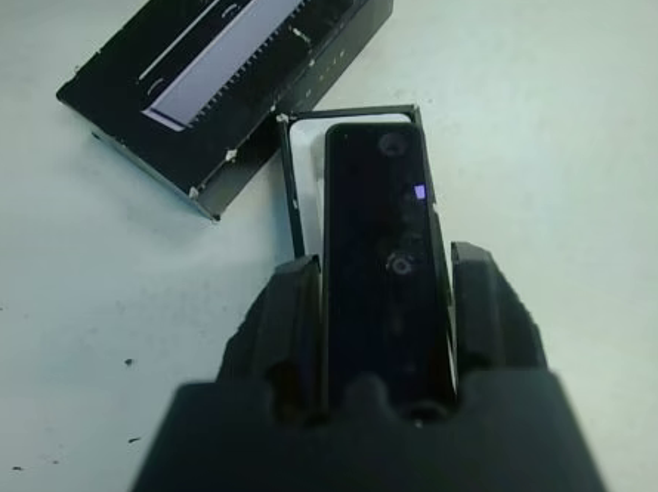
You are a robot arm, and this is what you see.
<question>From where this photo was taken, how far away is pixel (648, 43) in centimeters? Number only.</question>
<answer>18.7</answer>
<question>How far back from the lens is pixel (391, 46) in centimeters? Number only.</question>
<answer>18.4</answer>
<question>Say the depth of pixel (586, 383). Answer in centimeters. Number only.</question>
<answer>15.6</answer>
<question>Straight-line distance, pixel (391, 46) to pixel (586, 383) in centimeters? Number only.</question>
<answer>15.5</answer>
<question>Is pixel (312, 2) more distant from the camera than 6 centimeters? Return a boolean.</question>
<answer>True</answer>
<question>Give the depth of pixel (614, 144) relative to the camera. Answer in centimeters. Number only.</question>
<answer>17.6</answer>
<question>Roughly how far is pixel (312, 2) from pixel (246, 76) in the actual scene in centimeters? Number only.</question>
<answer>3.6</answer>
